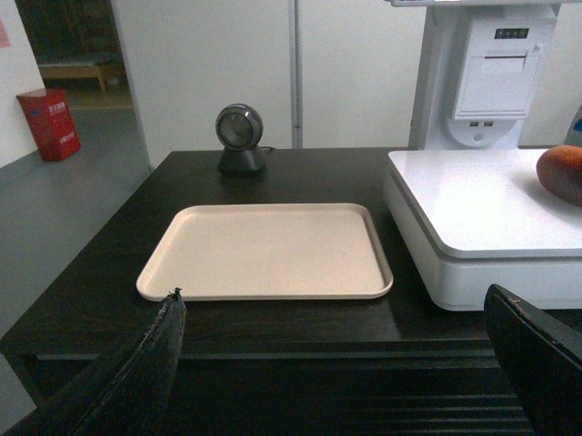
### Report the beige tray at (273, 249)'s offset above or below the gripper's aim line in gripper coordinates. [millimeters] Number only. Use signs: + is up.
-212

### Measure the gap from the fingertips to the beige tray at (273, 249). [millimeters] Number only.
405

